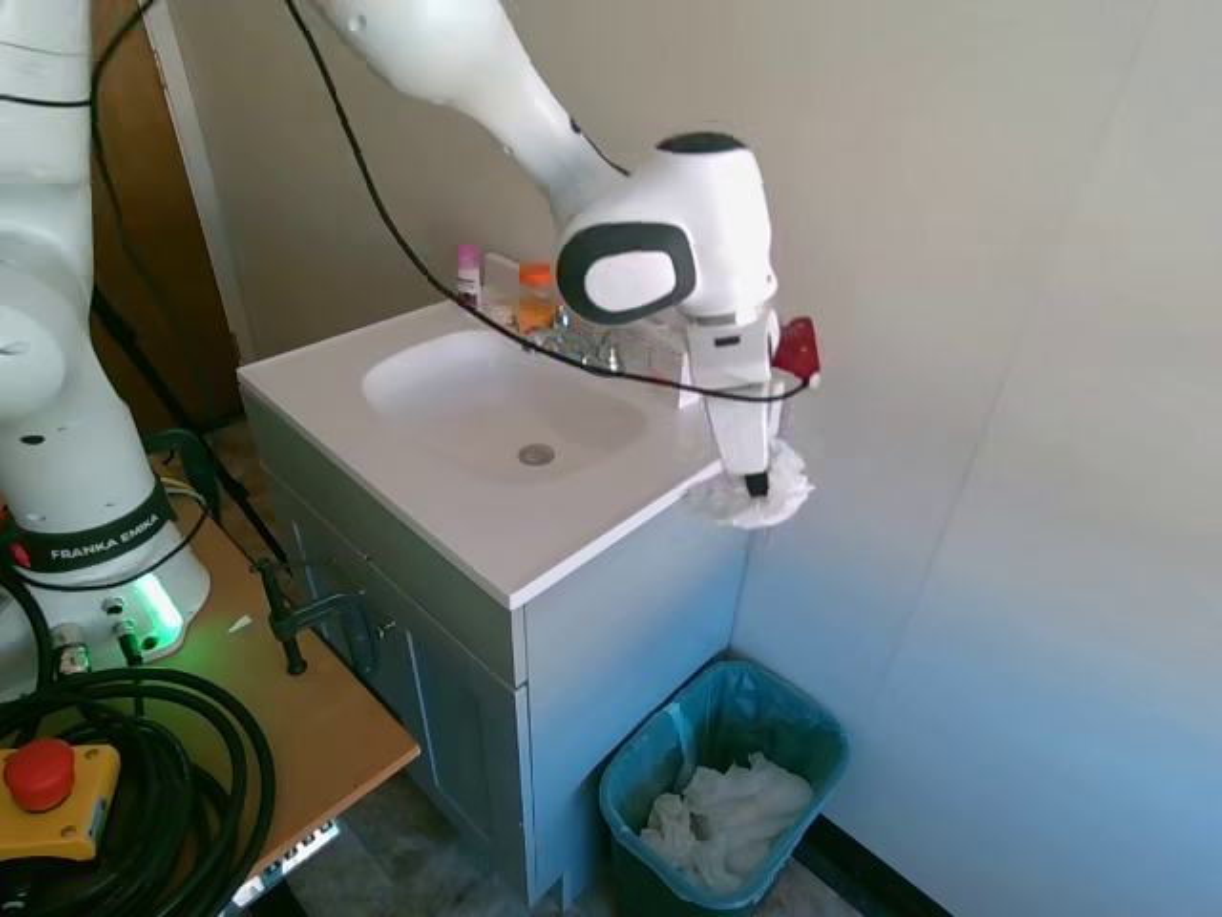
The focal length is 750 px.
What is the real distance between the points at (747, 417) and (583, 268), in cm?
17.5
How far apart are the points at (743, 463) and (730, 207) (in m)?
0.203
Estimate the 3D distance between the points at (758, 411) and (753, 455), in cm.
4.0
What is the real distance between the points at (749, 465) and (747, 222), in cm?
19.3
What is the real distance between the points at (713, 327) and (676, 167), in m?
0.130
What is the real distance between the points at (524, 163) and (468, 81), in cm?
11.1
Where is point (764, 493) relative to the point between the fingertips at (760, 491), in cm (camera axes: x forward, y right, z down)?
-0.9, 0.2, 0.2
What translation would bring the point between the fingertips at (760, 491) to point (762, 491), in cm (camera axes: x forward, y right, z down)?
-1.1, 0.0, 0.0
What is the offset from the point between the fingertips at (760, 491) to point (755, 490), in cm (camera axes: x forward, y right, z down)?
-1.1, -0.8, -0.2
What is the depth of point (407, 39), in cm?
49.1
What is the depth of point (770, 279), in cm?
61.7
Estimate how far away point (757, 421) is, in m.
0.604
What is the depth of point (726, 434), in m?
0.614
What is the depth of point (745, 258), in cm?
59.0
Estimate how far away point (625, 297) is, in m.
0.589
